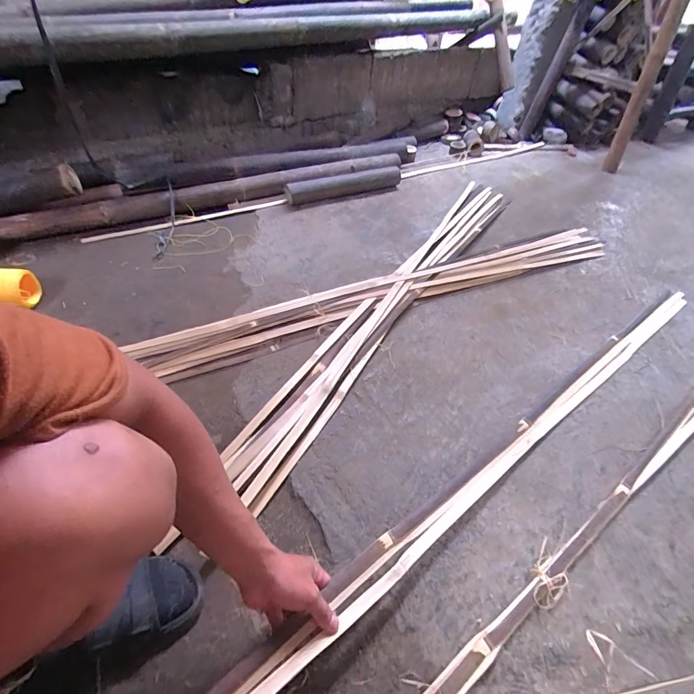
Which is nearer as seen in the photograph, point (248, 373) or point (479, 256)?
point (248, 373)

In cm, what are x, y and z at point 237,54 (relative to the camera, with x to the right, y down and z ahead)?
(-34.8, -92.6, 121.3)

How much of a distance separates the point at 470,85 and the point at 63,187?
1786mm

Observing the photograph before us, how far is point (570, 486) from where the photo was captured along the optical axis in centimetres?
69.8

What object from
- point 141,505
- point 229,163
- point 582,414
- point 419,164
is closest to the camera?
point 141,505

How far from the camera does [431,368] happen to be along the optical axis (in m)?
0.873

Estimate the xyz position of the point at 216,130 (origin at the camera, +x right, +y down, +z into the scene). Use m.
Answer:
(-0.456, -0.758, 1.343)

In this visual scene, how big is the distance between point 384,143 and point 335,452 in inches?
55.68

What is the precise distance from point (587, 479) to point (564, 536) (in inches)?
5.69

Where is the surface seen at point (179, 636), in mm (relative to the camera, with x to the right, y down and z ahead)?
(-223, 385, 509)

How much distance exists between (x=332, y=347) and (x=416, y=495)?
36.8 cm

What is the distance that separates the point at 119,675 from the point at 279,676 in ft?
0.689

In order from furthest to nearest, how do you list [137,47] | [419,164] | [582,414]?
1. [419,164]
2. [137,47]
3. [582,414]

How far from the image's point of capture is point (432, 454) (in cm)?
72.9

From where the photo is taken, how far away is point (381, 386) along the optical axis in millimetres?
845

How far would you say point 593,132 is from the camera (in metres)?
1.862

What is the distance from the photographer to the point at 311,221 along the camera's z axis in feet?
4.316

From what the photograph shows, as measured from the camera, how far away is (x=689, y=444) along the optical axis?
30.89 inches

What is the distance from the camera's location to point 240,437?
0.706 meters

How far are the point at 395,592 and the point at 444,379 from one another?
43.7 centimetres

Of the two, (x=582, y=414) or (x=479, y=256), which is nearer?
(x=582, y=414)

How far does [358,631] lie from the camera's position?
0.535 m

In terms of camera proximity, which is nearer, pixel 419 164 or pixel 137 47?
pixel 137 47
